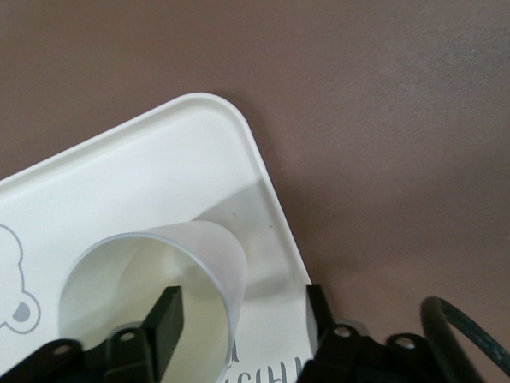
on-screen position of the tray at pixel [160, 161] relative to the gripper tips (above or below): above
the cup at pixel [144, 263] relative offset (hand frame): 2 in left, 0 in up, 1 in forward
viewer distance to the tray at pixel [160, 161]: 8 in
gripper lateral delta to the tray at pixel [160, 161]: 2 in left
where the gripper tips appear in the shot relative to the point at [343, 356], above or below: above
